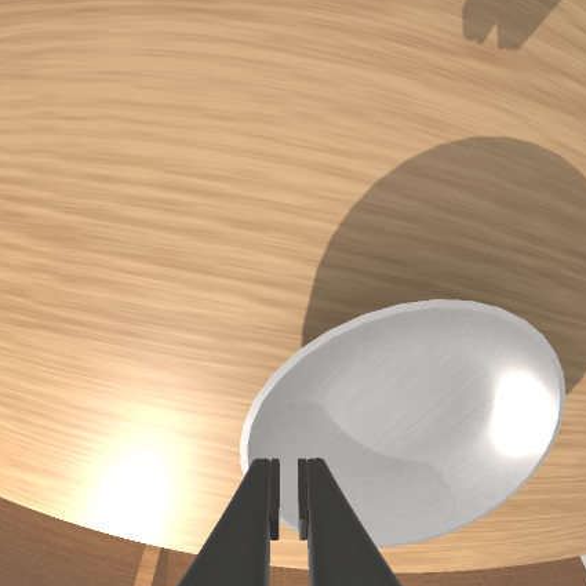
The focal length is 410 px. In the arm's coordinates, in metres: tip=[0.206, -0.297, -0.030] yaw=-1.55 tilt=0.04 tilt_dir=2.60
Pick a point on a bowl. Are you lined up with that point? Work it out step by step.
Bowl: pixel (414, 415)
Going straight down, the gripper lands at: (290, 375)
Offset right in the image ≈ 0.057 m
Offset up in the image ≈ -0.035 m
Image right, in the arm's axes = (cos(yaw), sin(yaw)) = (cos(-1.55), sin(-1.55)) = (0.021, -1.000)
Image up, in the arm's axes = (-sin(yaw), cos(yaw)) = (1.000, 0.021)
Move = offset right · image right + offset up · image up = 0.057 · (0.021, -1.000) + (-0.035) · (1.000, 0.021) = (-0.034, -0.058) m
Goal = tip + move = (0.206, -0.297) + (-0.034, -0.058) = (0.172, -0.355) m
Length of the move = √((-0.034)² + (-0.058)²) = 0.067 m
Lined up (within 0.02 m)? 0.067 ≥ 0.02, so no
